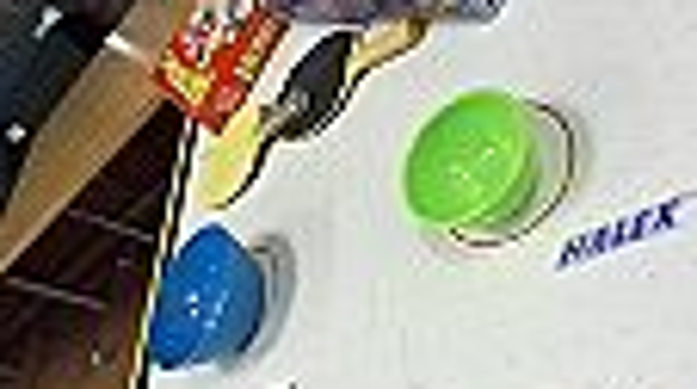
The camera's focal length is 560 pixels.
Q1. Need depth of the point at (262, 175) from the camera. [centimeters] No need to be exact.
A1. around 73 cm

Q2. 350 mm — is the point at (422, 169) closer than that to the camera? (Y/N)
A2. N

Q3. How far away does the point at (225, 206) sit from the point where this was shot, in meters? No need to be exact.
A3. around 0.78 m

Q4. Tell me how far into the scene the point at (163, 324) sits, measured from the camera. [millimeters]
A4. around 645 mm

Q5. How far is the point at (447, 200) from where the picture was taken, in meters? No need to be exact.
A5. around 0.44 m

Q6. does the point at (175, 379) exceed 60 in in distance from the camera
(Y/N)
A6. N

